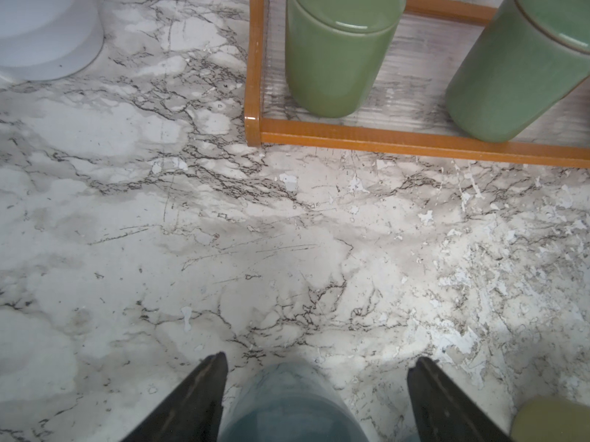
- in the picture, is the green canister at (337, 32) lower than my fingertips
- No
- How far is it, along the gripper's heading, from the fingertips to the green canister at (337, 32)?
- 11.2cm
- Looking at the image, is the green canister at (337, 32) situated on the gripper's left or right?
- Right
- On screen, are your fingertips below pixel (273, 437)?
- No
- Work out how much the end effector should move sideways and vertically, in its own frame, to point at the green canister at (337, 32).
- 1.3cm right, 11.6cm up
